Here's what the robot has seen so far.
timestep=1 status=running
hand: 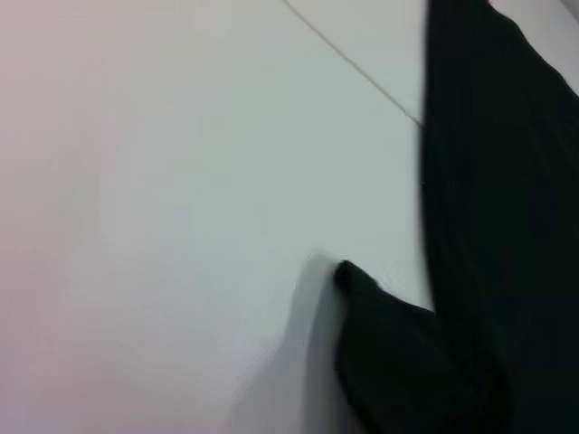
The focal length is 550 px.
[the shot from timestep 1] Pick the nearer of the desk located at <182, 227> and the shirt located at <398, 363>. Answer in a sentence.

It looks like the desk is nearer.

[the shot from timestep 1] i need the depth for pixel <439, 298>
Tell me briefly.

31.1 cm or so.

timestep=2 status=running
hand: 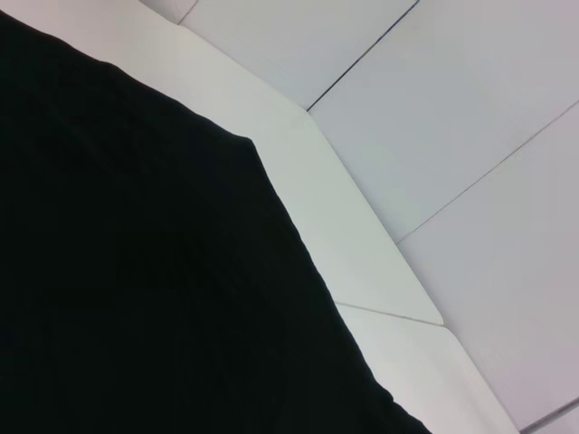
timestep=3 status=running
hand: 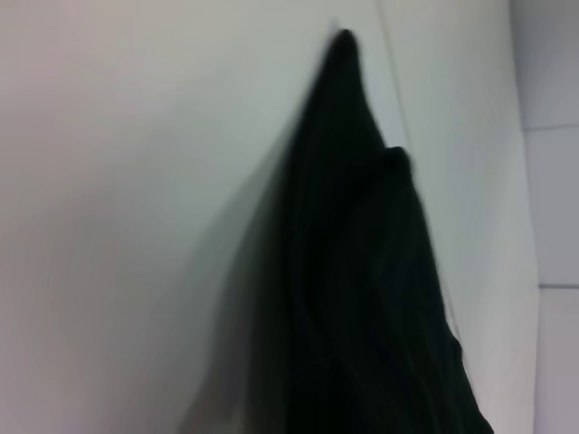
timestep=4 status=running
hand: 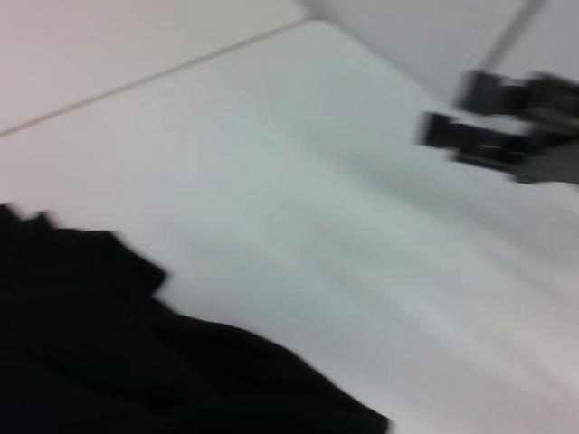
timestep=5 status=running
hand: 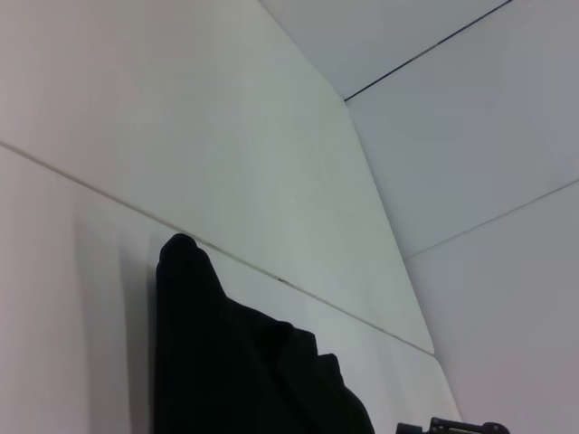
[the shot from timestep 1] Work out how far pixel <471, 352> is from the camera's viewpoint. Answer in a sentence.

It's roughly 30.0 cm from the lens.

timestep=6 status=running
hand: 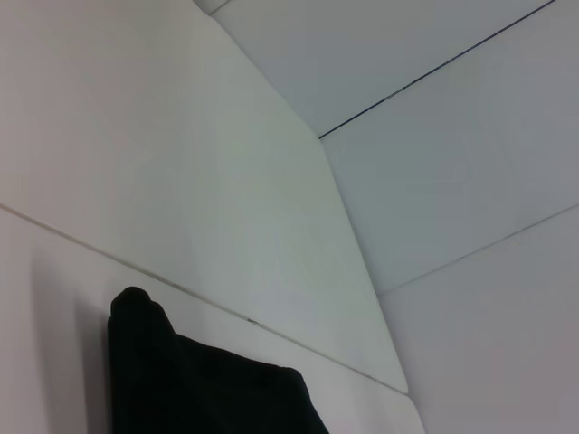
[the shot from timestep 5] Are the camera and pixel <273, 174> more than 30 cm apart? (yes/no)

Yes

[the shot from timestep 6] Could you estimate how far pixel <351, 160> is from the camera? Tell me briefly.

114.6 cm, roughly.

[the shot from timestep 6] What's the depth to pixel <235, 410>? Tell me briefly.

Estimated at 42.5 cm.

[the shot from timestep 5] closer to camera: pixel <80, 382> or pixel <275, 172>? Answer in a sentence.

It's pixel <80, 382>.

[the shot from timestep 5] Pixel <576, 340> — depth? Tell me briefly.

79.7 cm, roughly.

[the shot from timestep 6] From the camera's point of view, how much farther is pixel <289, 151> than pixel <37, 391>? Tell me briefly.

by 65.7 cm

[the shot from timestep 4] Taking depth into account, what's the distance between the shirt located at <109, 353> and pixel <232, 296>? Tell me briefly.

About 8.0 cm, straight-line.

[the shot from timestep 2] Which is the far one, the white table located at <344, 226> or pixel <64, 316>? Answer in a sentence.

My answer is the white table located at <344, 226>.

